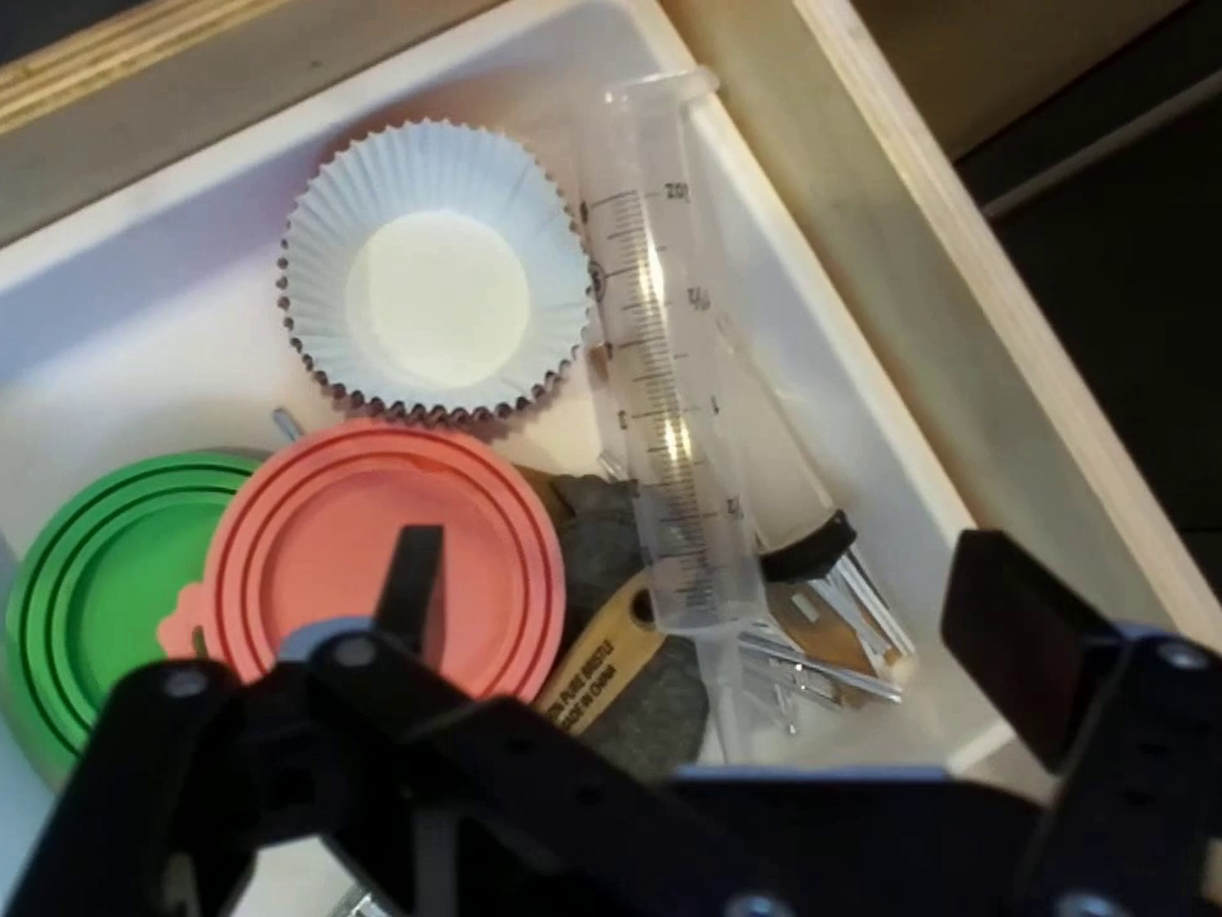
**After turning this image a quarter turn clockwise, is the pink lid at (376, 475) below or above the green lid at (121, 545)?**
below

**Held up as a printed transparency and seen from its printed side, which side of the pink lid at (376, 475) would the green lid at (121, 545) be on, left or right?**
left

